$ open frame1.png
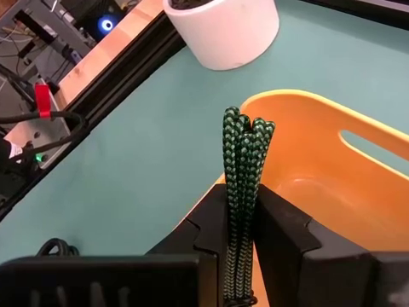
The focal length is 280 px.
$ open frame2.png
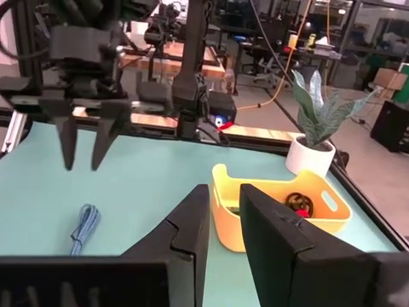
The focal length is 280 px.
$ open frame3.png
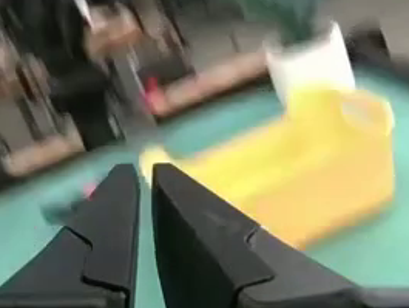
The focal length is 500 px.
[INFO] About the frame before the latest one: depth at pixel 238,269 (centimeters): 38.6
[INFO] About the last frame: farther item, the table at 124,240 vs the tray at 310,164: tray
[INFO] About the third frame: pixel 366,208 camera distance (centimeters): 44.7
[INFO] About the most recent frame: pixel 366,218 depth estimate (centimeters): 43.9
